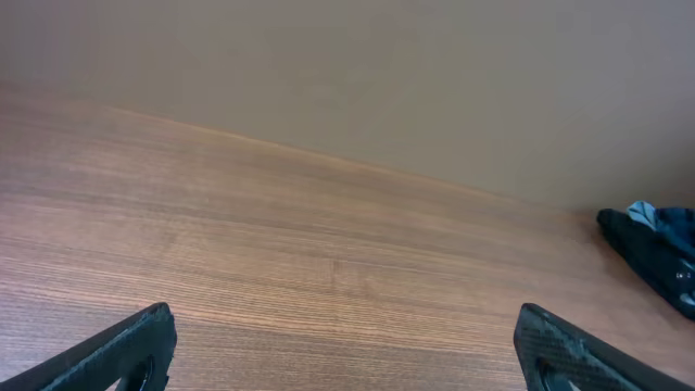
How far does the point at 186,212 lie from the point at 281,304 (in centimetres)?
15.8

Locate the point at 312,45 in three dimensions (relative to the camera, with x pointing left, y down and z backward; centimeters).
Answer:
(5.5, -22.6, -52.5)

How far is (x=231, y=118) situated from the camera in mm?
575

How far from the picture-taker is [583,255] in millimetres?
582

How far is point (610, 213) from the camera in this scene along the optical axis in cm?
67.3

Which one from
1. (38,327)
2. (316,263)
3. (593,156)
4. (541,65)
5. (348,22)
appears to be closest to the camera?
(38,327)

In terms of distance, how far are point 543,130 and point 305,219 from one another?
1.569 feet

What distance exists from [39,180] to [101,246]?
0.404 feet

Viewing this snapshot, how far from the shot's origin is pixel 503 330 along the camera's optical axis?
1.210 feet

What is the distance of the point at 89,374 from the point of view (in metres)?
0.065

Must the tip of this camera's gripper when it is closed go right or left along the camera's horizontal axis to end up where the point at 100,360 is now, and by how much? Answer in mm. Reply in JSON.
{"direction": "left", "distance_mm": 47}

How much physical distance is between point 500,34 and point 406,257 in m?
0.380

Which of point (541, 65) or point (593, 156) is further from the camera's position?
point (593, 156)

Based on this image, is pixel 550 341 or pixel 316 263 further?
pixel 316 263

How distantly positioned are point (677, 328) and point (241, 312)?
0.571 m

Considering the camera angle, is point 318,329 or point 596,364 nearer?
point 596,364

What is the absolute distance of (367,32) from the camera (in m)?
0.521

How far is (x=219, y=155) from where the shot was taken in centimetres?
51.2

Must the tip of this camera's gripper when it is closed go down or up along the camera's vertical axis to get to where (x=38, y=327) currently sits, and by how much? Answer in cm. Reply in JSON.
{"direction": "down", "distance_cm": 5.5}

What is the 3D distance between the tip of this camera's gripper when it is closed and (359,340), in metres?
0.230

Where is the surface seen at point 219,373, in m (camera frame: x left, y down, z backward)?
(0.091, 0.124, -0.247)

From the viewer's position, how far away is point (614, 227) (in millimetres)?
653

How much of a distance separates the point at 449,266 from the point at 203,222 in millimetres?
295

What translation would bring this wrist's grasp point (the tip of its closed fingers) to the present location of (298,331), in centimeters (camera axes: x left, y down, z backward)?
(4.2, 8.0, -20.0)

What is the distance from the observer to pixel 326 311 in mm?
324

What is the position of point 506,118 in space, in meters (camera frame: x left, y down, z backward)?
(-0.277, -0.137, -0.618)

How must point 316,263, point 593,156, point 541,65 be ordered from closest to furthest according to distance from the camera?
point 316,263 → point 541,65 → point 593,156
